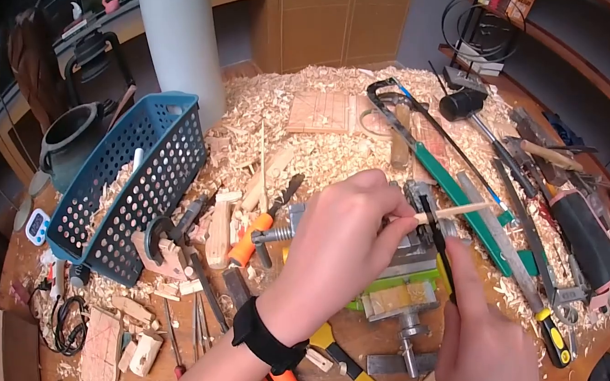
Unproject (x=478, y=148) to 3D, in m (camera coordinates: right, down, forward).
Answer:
(0.325, -0.097, 0.470)

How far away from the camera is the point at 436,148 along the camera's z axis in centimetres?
45.2

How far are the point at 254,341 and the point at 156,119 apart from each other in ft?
1.41

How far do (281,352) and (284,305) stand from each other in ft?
0.12

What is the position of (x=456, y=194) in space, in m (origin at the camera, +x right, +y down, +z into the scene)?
(0.222, 0.000, 0.376)

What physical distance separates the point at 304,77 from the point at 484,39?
1530mm

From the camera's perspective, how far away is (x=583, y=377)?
0.665 feet

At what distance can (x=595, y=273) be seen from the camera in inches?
10.72

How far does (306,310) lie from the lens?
17.7cm

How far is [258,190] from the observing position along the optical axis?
1.354ft

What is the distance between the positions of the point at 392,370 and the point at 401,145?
33.1 cm

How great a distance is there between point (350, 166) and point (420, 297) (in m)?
0.24

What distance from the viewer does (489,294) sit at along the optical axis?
1.053ft

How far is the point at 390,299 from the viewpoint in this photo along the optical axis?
0.916 ft

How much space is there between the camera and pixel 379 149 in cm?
44.9

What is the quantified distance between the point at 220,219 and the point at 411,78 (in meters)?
0.56

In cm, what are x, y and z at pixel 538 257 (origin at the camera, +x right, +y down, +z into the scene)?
(35.9, 9.0, 31.8)

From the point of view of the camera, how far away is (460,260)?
180 millimetres
